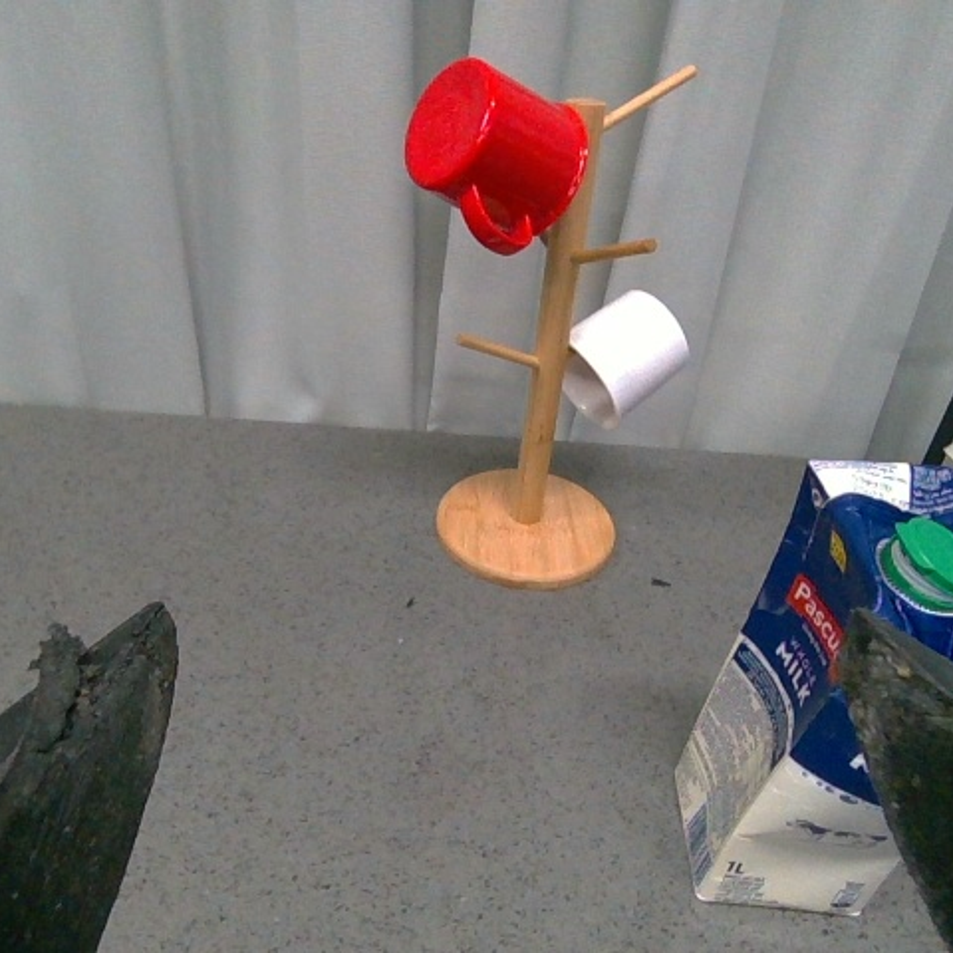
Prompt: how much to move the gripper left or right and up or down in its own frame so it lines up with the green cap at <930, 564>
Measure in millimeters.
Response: It's 155 millimeters right and 80 millimeters down.

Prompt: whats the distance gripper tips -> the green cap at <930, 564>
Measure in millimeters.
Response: The gap is 218 millimeters.

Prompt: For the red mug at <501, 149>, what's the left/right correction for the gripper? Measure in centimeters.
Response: Just about 2.7 centimeters right.

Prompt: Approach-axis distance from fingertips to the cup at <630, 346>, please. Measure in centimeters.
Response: Estimated 40.2 centimeters.

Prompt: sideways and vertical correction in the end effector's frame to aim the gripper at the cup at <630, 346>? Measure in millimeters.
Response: Move the gripper 120 millimeters right and 104 millimeters down.

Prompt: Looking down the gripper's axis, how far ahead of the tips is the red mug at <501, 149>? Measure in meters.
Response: The red mug at <501, 149>: 0.333 meters.

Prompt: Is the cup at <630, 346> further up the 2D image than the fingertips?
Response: Yes.

